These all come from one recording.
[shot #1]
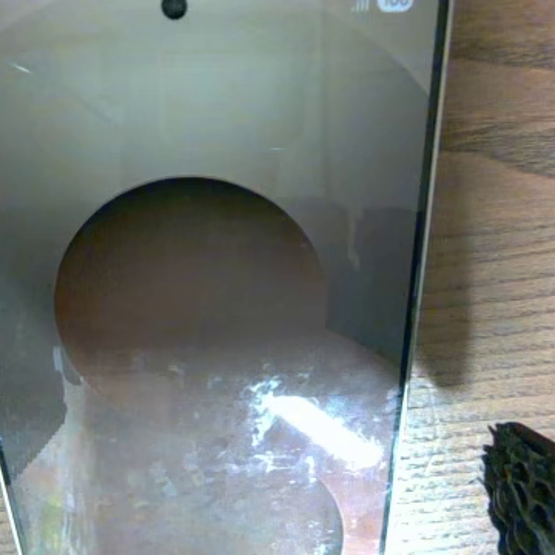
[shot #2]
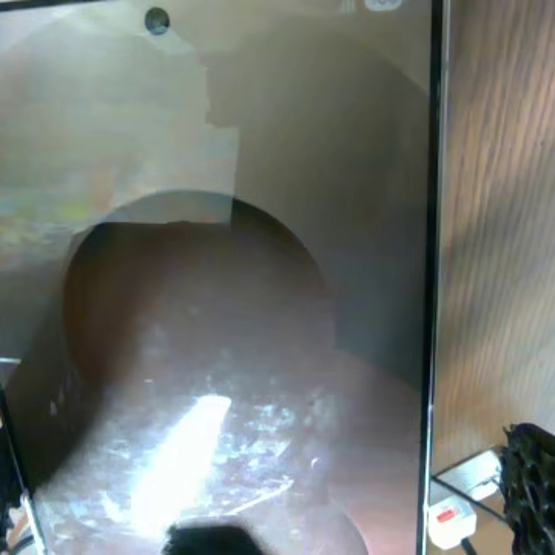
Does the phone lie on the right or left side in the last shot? left
